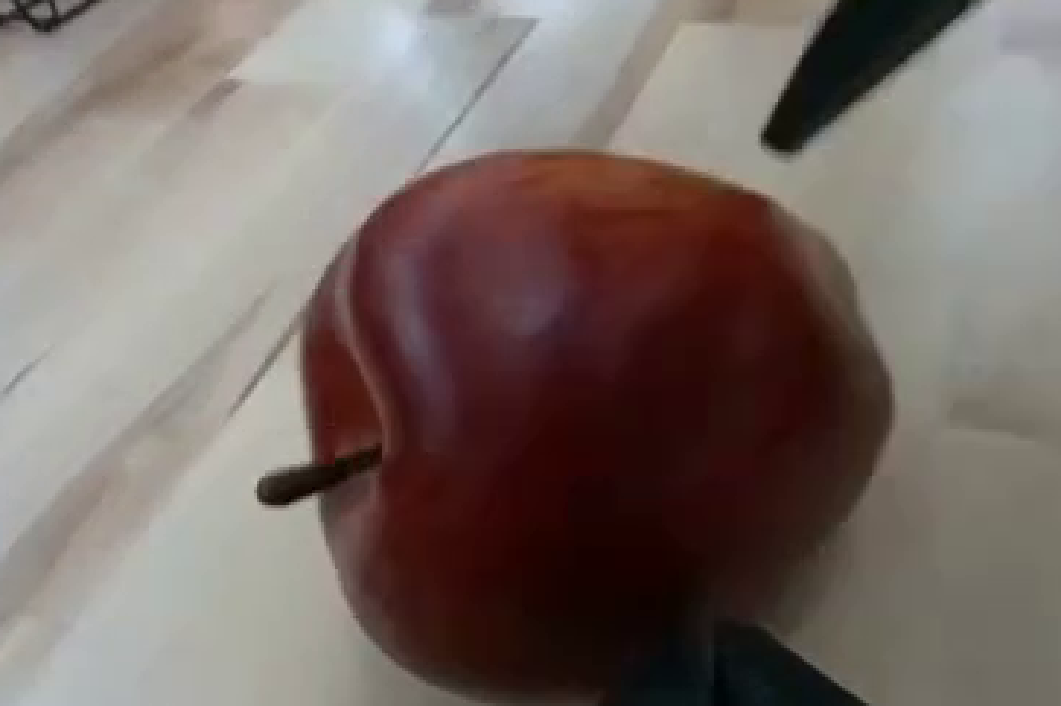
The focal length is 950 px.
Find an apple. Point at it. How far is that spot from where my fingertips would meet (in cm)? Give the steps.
Where the fingertips would meet: at (711, 661), depth ≈ 11.0 cm
Apple: at (598, 395), depth ≈ 9.9 cm
Ahead = object depth − fingertip depth = 9.9 − 11.0 = -1.1 cm
Right of the fingertips ≈ -1.3 cm
Down from the fingertips ≈ -3.0 cm
Distance = √(ahead² + right² + down²) = √((-1.1)² + (-1.3)² + (-3.0)²) = 3.4 cm
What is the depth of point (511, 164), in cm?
11.7
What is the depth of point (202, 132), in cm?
26.4
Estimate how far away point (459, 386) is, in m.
0.10
